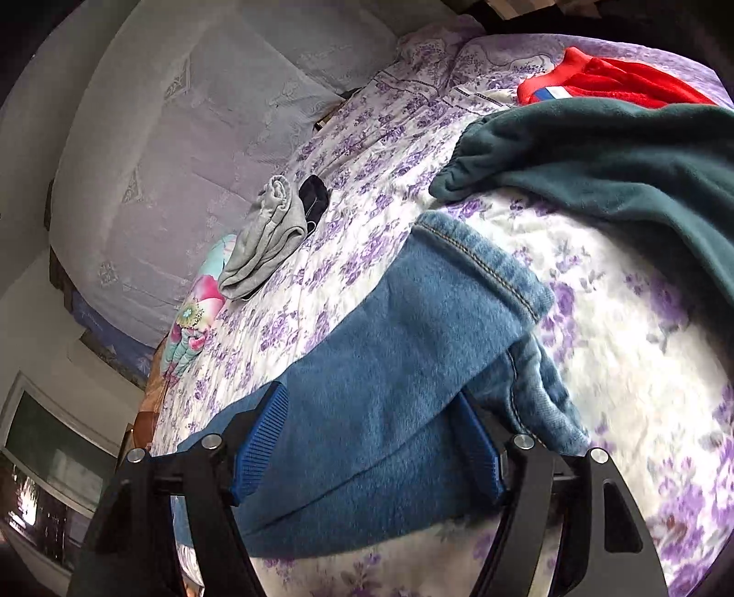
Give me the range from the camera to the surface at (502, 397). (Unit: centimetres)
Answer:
The camera is 9.3cm from the surface at (502, 397).
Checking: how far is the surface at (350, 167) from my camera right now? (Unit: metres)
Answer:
Close to 0.526m.
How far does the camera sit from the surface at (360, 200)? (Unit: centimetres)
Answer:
Looks like 37.7cm.
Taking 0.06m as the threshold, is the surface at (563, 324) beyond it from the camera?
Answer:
Yep.
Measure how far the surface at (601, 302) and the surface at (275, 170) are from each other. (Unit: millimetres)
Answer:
About 878mm.
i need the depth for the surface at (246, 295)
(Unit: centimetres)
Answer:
Somewhere near 60.0cm.
